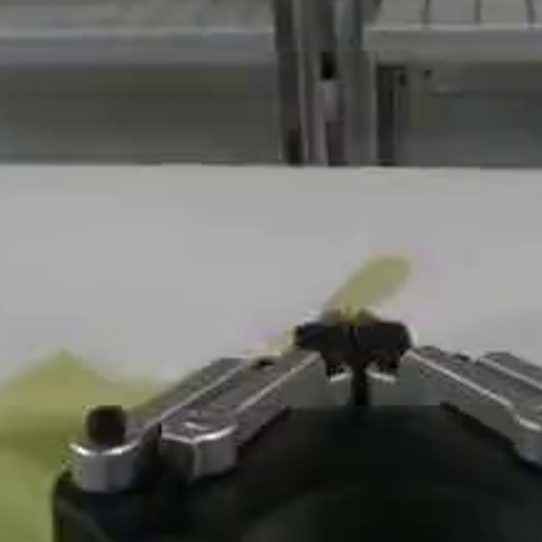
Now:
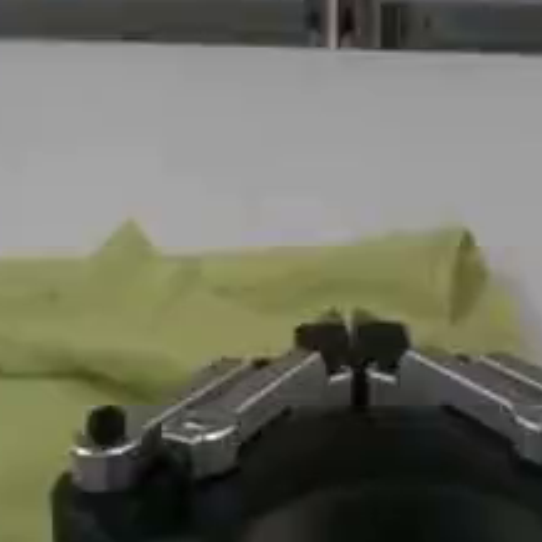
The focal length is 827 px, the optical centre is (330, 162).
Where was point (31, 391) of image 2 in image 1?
out of view
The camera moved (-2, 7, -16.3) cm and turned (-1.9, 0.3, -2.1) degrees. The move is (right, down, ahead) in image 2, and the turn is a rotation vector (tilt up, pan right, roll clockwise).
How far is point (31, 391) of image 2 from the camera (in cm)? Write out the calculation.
In image 1: out of view, so can't triangulate
Estimated depth ≈ 30.2 cm
